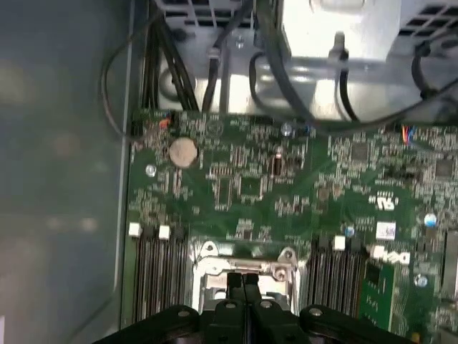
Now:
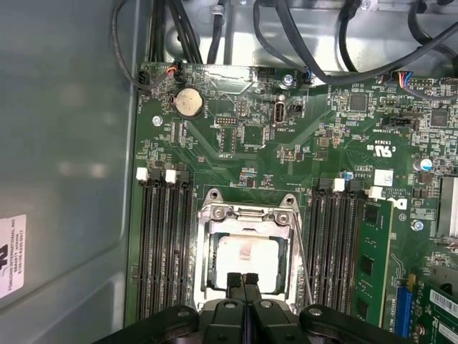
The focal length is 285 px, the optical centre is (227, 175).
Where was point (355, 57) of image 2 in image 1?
[356, 103]
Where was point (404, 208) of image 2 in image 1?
[407, 262]
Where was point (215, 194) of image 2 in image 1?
[211, 247]
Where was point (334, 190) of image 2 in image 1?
[334, 248]
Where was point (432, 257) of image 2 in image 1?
[437, 313]
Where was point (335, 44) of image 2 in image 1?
[336, 88]
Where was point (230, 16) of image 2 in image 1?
[226, 59]
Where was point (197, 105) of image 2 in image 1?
[191, 156]
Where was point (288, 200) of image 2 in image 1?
[286, 253]
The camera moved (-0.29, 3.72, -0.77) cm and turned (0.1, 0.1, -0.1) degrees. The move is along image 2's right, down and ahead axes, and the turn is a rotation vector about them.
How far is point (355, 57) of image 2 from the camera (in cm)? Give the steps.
Match in image 1: (356, 103)
Lens distortion: small
Corrected for the turn = (356, 103) rotated by (-0.1, -0.1, 0.1) degrees = (355, 104)
Parallax in y = 104 − 57 = 47 px
Pixels from centre = 104 − 175 = -71 px
Depth = (focal length × move down − pixels from centre × move ahead) ÷ parallax = (285 × 3.72 − (-71) × (-0.77)) ÷ 47 = (1060.2 − 54.67) ÷ 47 = 1005.53 ÷ 47 = 21.4 cm
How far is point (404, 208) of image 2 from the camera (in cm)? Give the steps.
Match in image 1: (407, 262)
Lens distortion: small
Corrected for the turn = (407, 262) rotated by (-0.1, -0.1, 0.1) degrees = (406, 263)
Parallax in y = 263 − 208 = 55 px
Pixels from centre = 263 − 175 = 88 px
Depth = (focal length × move down − pixels from centre × move ahead) ÷ parallax = (285 × 3.72 − 88 × (-0.77)) ÷ 55 = (1060.2 − (-67.76)) ÷ 55 = 1127.96 ÷ 55 = 20.5 cm
